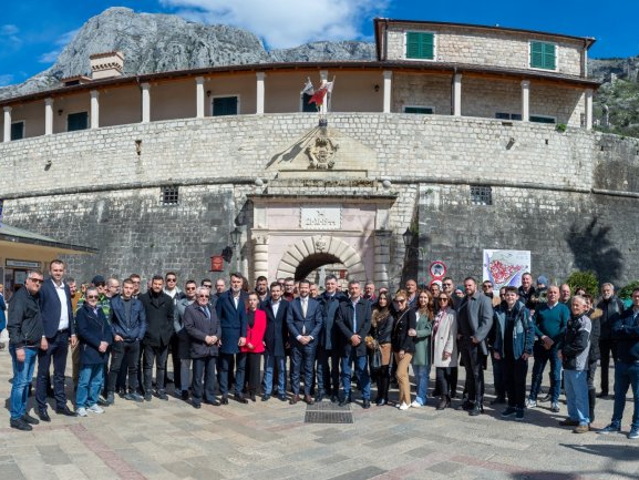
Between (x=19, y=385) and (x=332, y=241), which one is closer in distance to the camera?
(x=19, y=385)

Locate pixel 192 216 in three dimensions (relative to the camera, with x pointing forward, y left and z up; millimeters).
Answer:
(20759, 4817, 880)

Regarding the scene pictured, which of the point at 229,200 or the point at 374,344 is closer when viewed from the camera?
the point at 374,344

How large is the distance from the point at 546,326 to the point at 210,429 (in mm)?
4824

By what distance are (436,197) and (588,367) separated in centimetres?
1340

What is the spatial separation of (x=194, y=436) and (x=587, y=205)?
750 inches

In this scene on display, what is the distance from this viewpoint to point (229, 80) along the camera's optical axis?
2301 cm

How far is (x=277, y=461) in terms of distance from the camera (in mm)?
5380

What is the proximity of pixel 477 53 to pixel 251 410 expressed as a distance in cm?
2144

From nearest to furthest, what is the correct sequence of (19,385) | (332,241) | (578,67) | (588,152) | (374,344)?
(19,385) → (374,344) → (332,241) → (588,152) → (578,67)

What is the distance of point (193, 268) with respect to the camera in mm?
20006

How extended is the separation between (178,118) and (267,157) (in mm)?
5533

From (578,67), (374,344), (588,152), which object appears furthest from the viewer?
(578,67)

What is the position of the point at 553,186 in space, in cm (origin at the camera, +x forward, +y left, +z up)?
(2062, -885, 201)

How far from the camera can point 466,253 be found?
63.7ft

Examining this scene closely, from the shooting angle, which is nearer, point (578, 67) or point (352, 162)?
point (352, 162)

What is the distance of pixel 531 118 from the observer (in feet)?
75.8

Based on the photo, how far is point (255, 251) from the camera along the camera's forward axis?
699 inches

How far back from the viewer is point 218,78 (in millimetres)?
22767

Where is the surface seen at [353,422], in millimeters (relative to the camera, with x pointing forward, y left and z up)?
(6995, -440, -2338)

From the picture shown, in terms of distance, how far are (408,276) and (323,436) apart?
1339 centimetres

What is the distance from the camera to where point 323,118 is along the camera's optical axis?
2016 centimetres

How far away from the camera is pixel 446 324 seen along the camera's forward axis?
8.17 m
